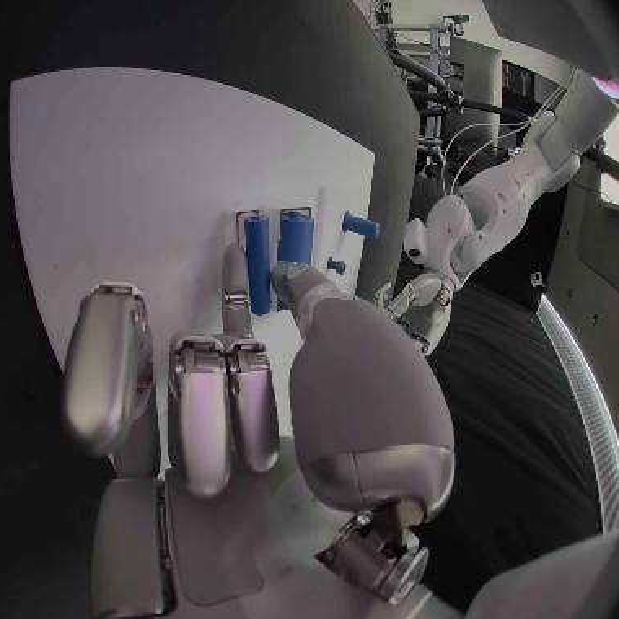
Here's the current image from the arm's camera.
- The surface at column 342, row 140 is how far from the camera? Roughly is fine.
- 9 inches
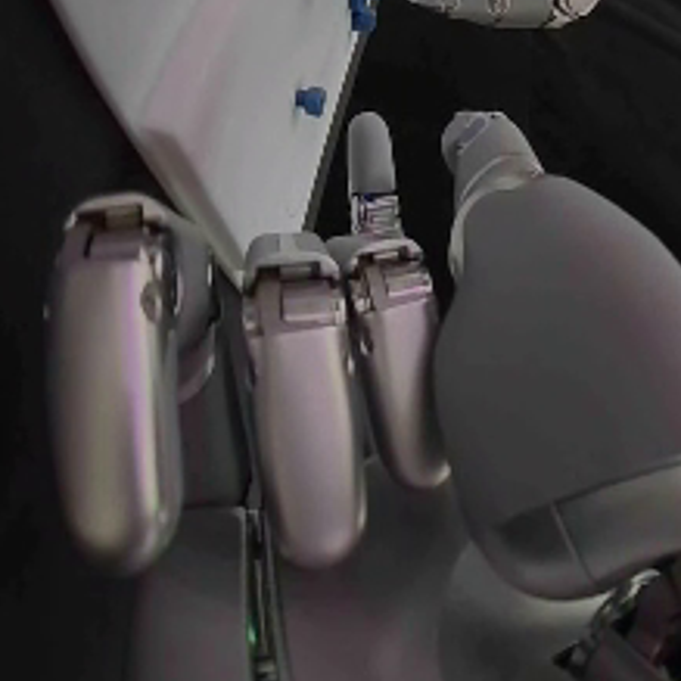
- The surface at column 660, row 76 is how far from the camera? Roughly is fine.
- 35 inches
